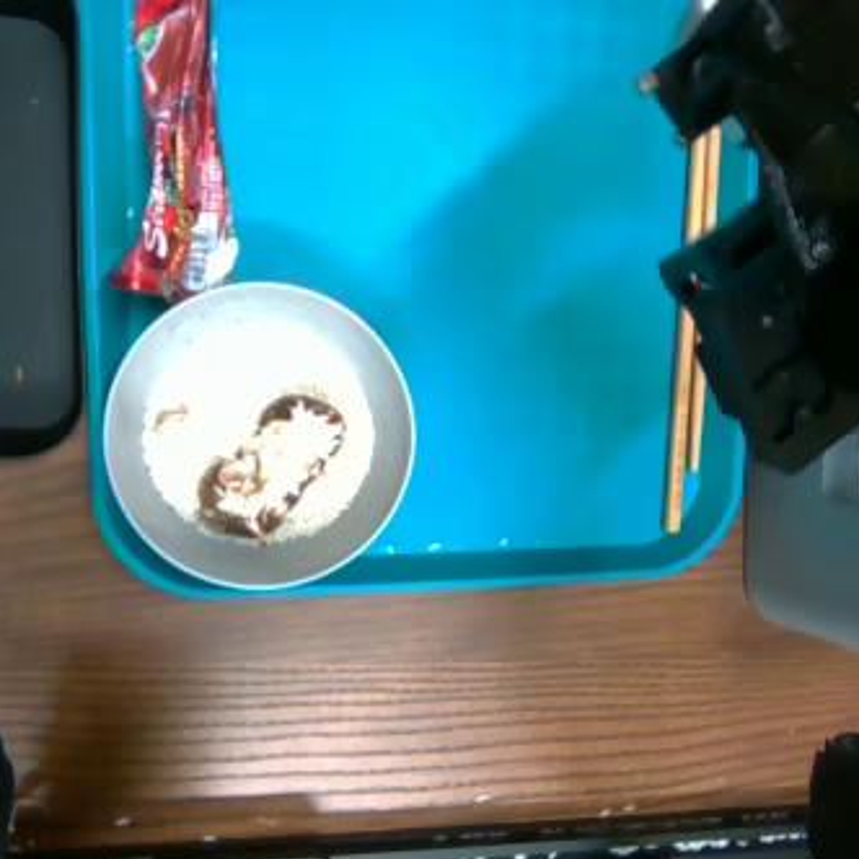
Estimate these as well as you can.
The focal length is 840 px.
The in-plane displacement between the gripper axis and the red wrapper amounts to 3.5 inches to the left and 0.1 inches up.
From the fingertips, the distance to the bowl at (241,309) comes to 10.6 inches.
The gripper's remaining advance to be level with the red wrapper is 9.7 inches.
